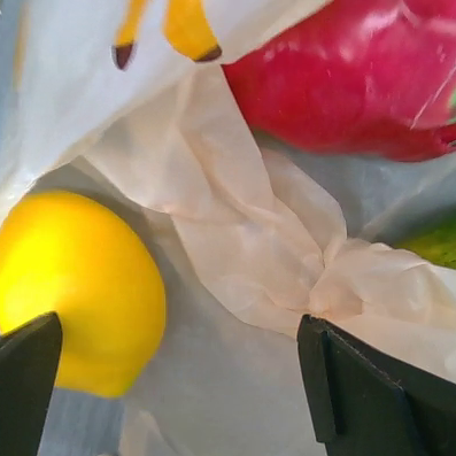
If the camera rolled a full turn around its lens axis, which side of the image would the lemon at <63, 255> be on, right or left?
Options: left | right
left
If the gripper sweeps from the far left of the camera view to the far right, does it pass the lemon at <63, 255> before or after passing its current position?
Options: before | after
before
